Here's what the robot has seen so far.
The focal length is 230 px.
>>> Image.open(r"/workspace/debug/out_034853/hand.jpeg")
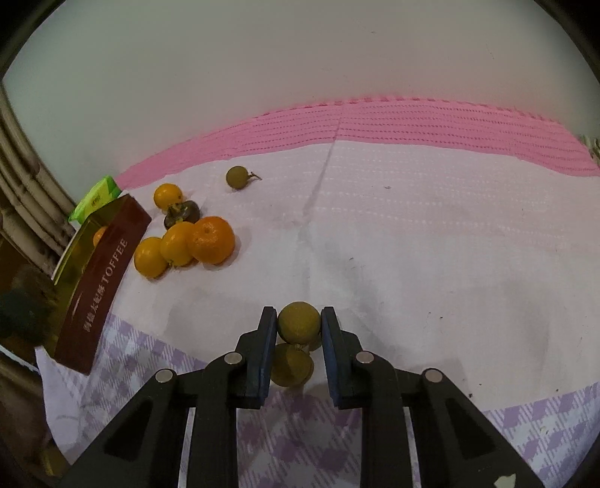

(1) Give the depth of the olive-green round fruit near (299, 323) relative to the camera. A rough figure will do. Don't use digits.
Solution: Ten centimetres.
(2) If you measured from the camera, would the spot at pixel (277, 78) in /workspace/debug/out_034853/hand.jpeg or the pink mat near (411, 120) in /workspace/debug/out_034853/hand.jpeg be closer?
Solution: The pink mat near (411, 120) in /workspace/debug/out_034853/hand.jpeg.
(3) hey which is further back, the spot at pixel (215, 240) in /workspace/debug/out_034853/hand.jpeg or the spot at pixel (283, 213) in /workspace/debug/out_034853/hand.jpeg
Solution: The spot at pixel (283, 213) in /workspace/debug/out_034853/hand.jpeg.
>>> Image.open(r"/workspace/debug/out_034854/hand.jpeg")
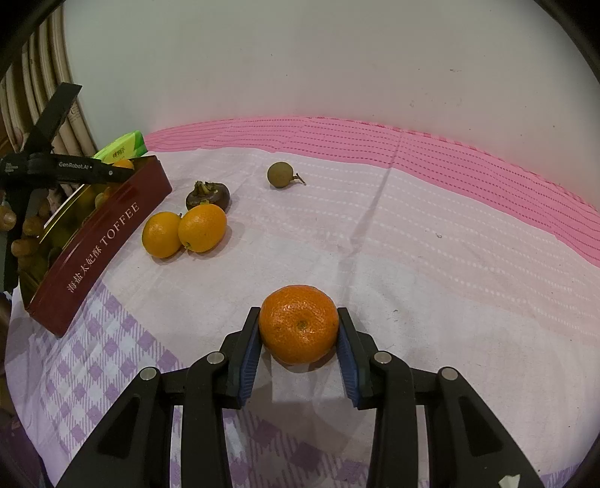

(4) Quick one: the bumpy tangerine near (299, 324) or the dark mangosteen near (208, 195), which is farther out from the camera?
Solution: The dark mangosteen.
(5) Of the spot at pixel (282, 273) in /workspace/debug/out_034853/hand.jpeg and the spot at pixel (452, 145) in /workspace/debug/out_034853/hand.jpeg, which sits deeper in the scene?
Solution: The spot at pixel (452, 145) in /workspace/debug/out_034853/hand.jpeg.
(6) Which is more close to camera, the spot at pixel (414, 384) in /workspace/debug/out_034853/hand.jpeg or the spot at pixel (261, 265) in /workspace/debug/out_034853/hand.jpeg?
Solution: The spot at pixel (414, 384) in /workspace/debug/out_034853/hand.jpeg.
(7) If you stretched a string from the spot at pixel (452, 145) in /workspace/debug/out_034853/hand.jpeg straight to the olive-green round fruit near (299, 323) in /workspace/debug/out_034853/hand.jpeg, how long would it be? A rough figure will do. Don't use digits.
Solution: Twenty-five centimetres.
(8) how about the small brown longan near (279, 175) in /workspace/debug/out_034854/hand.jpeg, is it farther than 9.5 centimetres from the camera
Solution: Yes.
